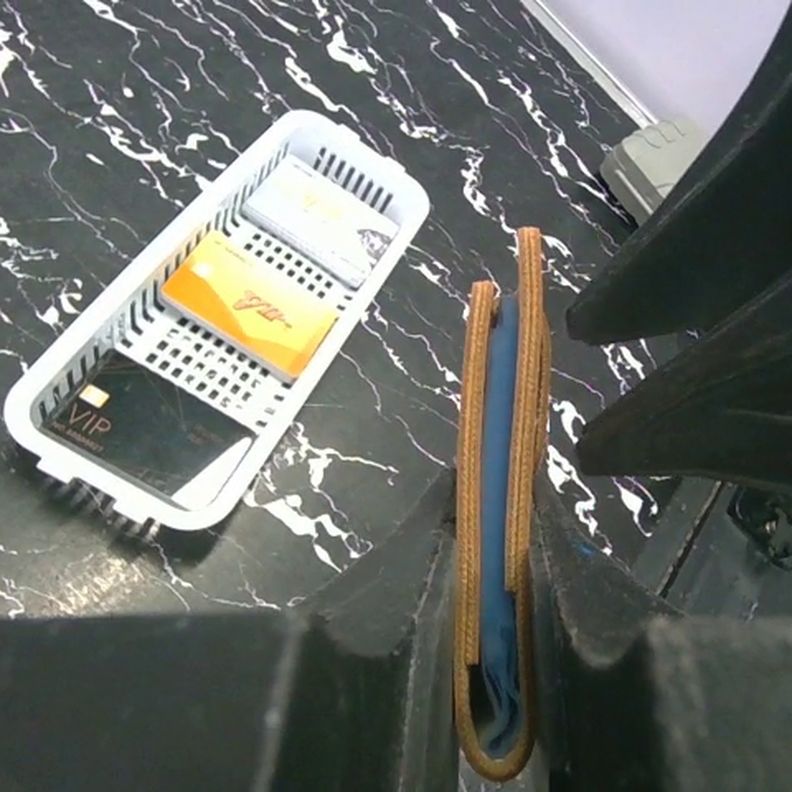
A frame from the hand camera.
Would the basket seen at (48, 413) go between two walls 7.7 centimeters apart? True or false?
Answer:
False
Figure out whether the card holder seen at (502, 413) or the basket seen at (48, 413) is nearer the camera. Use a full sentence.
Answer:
Looking at the basket seen at (48, 413) and the card holder seen at (502, 413), what sits nearer the lens is the card holder.
